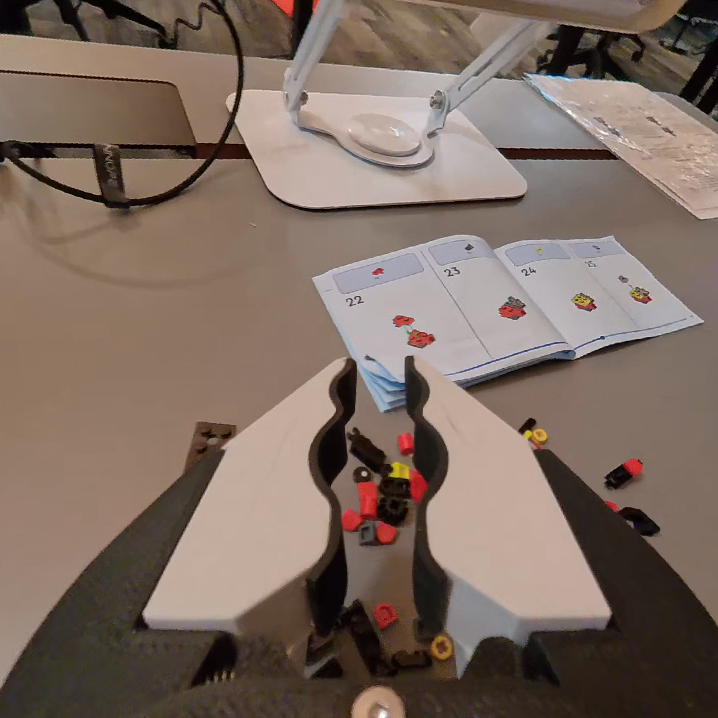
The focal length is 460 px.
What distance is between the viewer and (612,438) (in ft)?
0.785

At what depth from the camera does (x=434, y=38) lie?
294.2cm

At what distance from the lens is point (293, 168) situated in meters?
0.354

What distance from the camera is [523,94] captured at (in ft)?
1.816

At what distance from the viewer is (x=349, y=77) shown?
1.599 ft

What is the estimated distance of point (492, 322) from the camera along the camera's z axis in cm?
26.4

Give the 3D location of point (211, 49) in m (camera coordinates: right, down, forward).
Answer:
(-0.636, -1.338, 2.235)

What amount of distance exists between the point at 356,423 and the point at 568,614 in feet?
0.539

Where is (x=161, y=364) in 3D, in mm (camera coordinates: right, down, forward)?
(-93, 6, 225)

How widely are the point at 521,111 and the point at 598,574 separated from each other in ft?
1.850

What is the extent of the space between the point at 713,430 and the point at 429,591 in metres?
0.273

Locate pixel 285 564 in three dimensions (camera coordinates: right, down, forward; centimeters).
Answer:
(-1.1, 3.3, 6.9)

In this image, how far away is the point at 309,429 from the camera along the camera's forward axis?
0.328ft

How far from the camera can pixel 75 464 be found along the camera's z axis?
18.6 centimetres

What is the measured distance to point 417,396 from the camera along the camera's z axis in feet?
0.411
